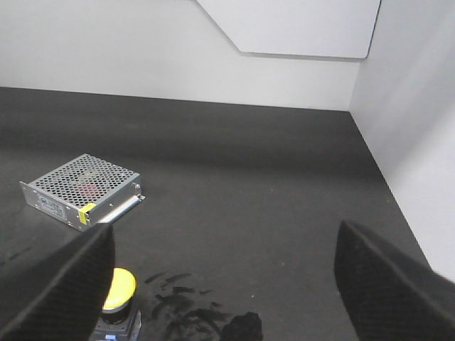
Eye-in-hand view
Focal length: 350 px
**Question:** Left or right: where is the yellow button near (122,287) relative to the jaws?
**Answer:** Left.

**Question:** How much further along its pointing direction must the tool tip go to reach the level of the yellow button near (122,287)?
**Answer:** 13.6 cm.

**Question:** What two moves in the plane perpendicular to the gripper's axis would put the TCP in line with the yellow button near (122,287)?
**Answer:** Left: 8.3 cm; down: 13.4 cm.

